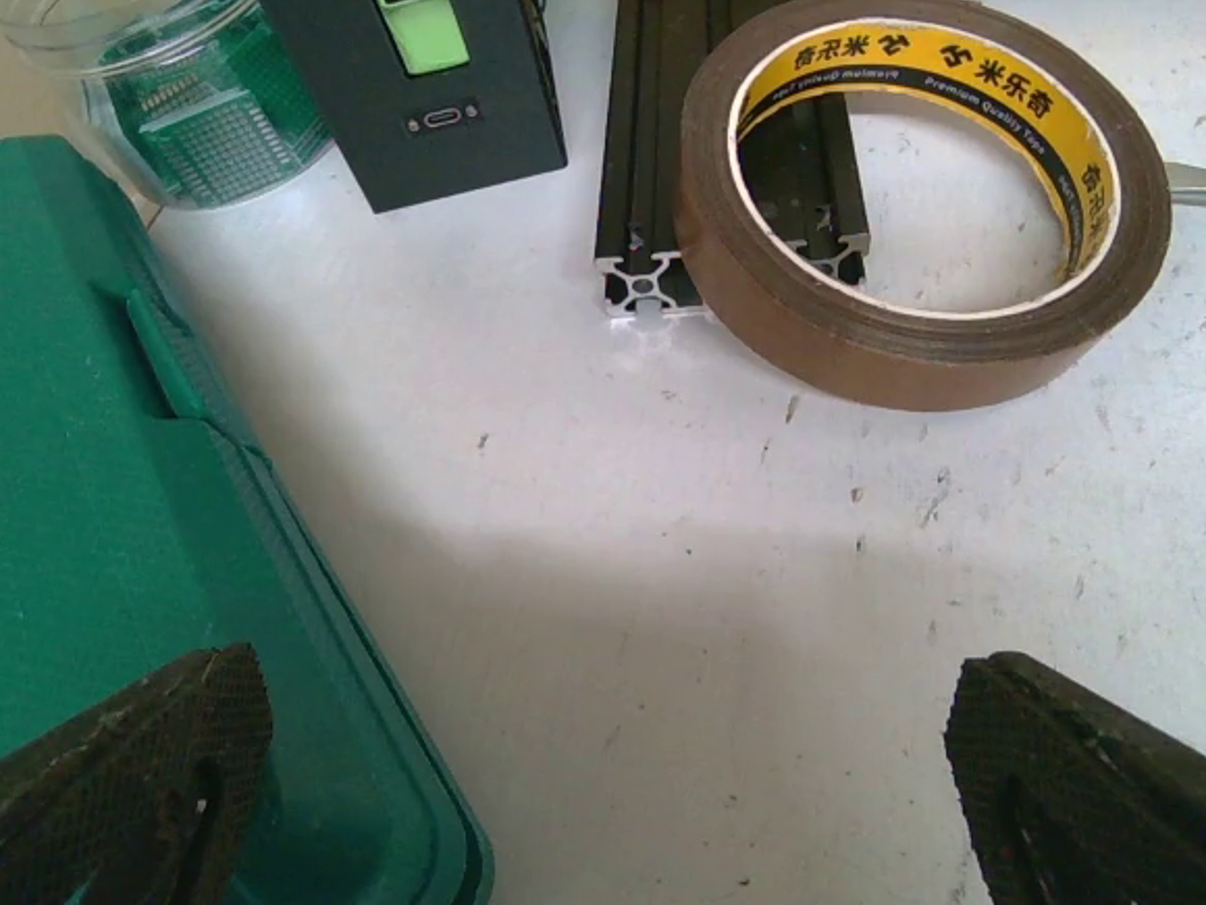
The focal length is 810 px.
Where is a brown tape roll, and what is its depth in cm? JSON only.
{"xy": [955, 53], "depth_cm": 18.2}
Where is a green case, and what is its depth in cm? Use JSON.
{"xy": [119, 531], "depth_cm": 12.5}
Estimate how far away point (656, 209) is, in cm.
18.6
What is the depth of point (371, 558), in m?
0.170
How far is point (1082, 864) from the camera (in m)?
0.079
